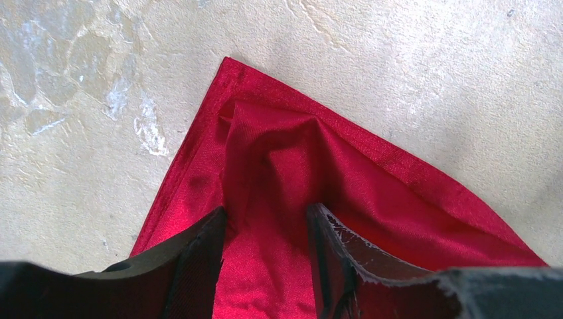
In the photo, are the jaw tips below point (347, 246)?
no
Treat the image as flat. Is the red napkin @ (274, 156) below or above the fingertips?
above
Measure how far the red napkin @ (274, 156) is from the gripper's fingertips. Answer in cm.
2.9
